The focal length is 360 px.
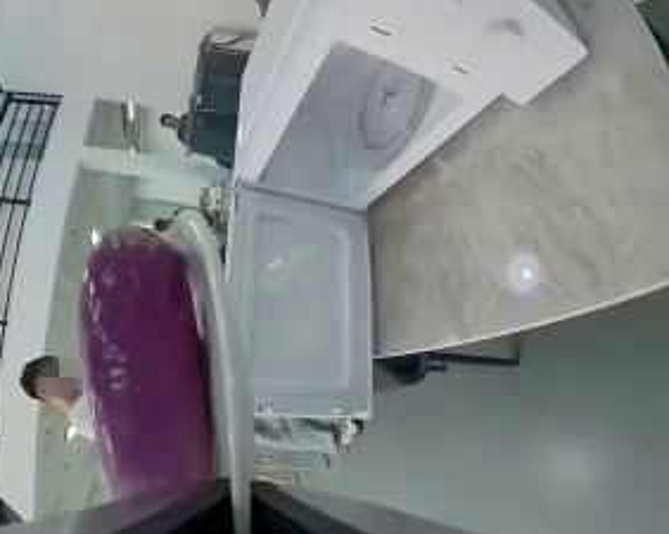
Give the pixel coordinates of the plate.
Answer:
[219, 402]

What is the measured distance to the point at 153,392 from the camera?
9.7 cm

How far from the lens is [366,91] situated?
65.9 centimetres

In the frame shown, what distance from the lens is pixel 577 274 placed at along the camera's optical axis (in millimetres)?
323

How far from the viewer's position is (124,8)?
101.91 inches

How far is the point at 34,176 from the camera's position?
320.2 cm

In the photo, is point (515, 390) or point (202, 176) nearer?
point (515, 390)

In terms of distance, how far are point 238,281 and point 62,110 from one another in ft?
15.234

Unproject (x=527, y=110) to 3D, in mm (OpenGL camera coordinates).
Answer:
(228, 182, -401)

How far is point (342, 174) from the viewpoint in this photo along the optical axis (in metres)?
0.679

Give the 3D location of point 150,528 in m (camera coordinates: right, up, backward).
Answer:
(-0.039, -0.059, -0.060)

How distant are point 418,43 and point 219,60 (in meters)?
3.327

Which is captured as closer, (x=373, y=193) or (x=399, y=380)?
(x=373, y=193)

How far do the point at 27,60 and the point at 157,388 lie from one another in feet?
15.595

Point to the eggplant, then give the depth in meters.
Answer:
(138, 369), 0.097 meters

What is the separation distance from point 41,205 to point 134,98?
1639 mm

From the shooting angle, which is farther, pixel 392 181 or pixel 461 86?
pixel 392 181

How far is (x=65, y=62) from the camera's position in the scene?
116.39 inches

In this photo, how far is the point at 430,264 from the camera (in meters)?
0.517
